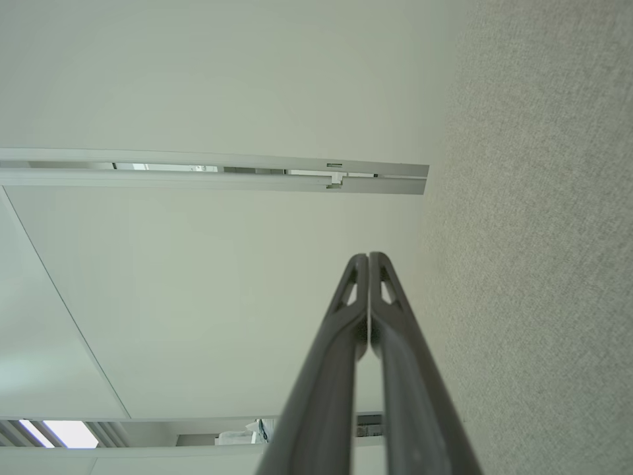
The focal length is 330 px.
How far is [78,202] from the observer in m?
0.848

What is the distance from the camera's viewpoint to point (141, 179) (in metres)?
0.800

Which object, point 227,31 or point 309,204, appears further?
point 309,204

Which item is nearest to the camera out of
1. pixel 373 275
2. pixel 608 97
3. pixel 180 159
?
pixel 373 275

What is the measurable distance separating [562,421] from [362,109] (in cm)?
64.7

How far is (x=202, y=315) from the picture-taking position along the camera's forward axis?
1049mm

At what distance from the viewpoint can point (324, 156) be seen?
75.2 centimetres

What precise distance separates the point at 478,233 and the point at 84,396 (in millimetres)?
1559

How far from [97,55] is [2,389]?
133.6 centimetres

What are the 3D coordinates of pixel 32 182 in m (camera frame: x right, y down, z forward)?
(-0.663, -0.129, 0.823)

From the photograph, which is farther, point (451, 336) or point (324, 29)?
point (324, 29)

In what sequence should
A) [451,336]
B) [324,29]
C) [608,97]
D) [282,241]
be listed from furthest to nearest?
[282,241]
[324,29]
[451,336]
[608,97]

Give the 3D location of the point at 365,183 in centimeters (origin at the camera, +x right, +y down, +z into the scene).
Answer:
(12.0, -13.1, 78.1)

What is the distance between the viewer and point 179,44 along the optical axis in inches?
25.50

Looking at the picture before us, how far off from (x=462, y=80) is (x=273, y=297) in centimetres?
81.4

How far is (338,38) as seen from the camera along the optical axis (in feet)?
2.035

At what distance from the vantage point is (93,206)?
33.63 inches

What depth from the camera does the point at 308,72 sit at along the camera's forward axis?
0.657 metres

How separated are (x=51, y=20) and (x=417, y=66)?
70.1cm

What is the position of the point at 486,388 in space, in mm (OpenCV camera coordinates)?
(134, 119, 242)

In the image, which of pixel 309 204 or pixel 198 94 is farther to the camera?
pixel 309 204

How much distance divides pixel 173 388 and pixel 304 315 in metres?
0.627

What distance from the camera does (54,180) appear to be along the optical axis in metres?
0.820
